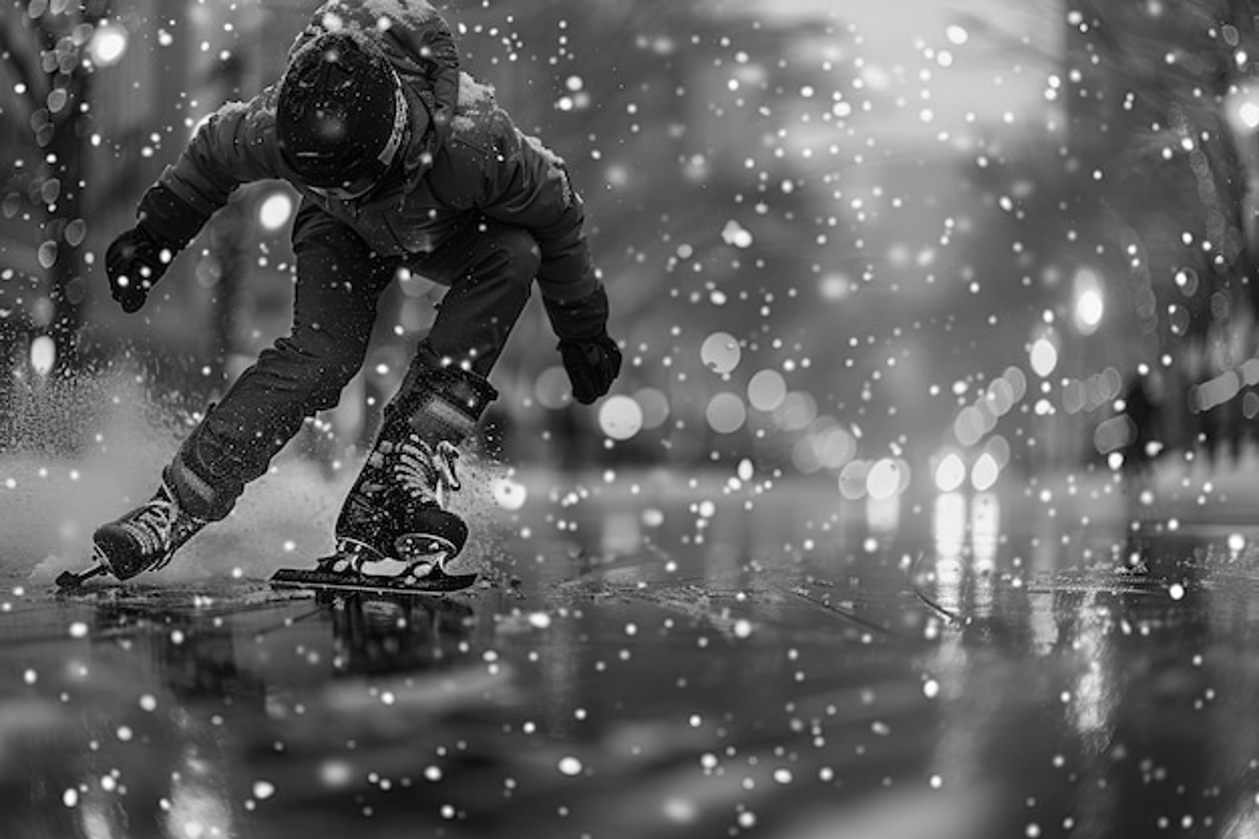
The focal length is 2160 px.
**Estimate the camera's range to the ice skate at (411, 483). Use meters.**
roughly 3.253 meters

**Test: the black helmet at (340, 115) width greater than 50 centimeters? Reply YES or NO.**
NO

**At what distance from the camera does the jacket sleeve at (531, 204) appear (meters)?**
roughly 3.331 meters

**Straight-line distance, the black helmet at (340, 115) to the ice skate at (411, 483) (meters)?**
roughly 0.583 meters

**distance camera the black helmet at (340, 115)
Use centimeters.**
roughly 299.7 centimeters

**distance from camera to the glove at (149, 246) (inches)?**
roughly 134.8 inches

